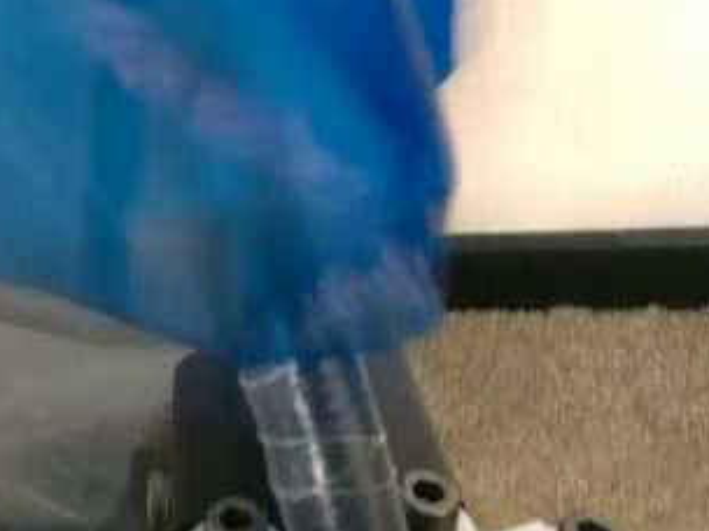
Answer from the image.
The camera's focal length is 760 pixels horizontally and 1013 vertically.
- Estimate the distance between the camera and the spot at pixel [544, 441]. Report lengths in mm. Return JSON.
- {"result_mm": 494}
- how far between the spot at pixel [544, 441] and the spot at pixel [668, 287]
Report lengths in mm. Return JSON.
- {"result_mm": 111}
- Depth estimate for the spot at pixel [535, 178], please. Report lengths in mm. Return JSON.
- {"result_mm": 497}
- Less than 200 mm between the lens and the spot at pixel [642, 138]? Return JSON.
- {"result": false}
